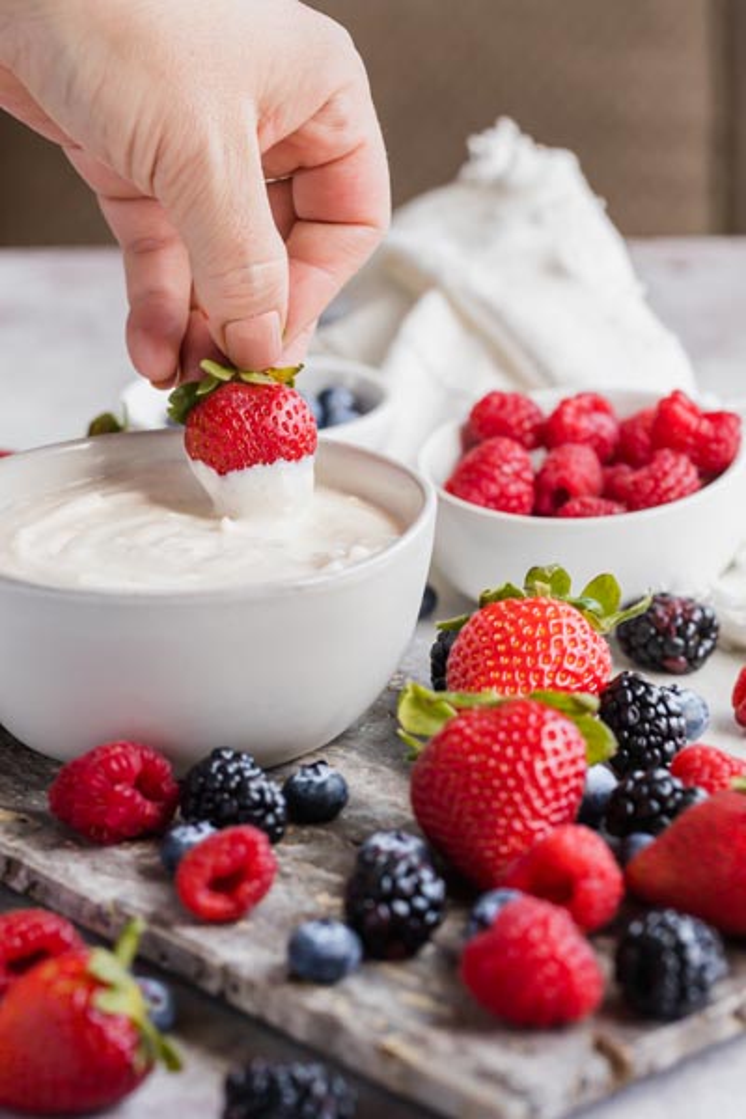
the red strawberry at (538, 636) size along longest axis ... 5.3 centimeters.
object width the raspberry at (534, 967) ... 2.7 centimeters.
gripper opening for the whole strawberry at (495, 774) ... 4.6 centimeters.
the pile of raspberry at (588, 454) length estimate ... 8.6 centimeters.
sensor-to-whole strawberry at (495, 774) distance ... 61.3 centimeters.
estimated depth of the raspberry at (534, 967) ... 56.9 centimeters.
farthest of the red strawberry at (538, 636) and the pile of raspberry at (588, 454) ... The pile of raspberry.
